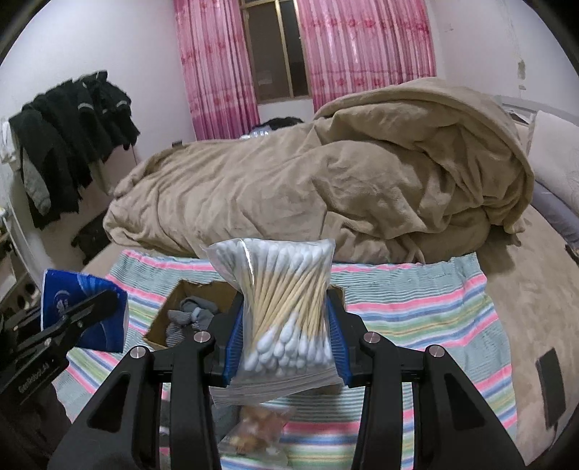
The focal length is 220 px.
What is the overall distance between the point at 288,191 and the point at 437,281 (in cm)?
30.5

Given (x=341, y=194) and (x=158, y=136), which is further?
(x=158, y=136)

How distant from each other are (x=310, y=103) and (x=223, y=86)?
109.0cm

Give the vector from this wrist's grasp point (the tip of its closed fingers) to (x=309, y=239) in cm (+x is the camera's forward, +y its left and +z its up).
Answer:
(24.9, -3.9, 3.2)

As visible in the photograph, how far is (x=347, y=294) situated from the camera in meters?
0.333

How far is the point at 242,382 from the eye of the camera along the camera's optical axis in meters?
0.098

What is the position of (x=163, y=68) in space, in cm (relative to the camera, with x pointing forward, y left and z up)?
(180.5, 148.9, 203.9)

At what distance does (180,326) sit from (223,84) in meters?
2.836

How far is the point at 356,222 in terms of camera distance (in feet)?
1.234

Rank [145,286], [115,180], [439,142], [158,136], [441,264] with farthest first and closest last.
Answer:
[158,136], [115,180], [145,286], [441,264], [439,142]

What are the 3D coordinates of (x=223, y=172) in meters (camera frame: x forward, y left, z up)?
(0.604, 0.179, 0.183)

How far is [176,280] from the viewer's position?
411 millimetres

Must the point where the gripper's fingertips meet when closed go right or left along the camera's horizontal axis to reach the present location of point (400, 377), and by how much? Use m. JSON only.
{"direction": "right", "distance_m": 0.036}

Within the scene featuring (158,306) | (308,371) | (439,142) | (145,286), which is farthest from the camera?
(145,286)

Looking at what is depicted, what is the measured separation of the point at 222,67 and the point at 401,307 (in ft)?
9.729

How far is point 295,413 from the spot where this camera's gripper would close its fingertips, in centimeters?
18.1

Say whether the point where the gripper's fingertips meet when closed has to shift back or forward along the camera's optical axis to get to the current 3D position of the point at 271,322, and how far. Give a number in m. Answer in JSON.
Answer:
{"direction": "back", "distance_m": 0.021}

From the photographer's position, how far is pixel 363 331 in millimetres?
83

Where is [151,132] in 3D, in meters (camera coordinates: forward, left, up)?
(1.922, 1.478, 1.145)

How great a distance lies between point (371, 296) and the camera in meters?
0.323

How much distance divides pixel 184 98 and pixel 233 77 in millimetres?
754

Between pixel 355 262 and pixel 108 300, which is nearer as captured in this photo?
pixel 108 300

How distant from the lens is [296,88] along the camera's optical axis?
2.299 m

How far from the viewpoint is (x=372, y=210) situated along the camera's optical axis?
36.2 cm

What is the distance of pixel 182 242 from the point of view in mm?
496

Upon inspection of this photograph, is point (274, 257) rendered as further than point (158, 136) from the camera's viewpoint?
No

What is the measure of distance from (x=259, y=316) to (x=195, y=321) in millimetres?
244
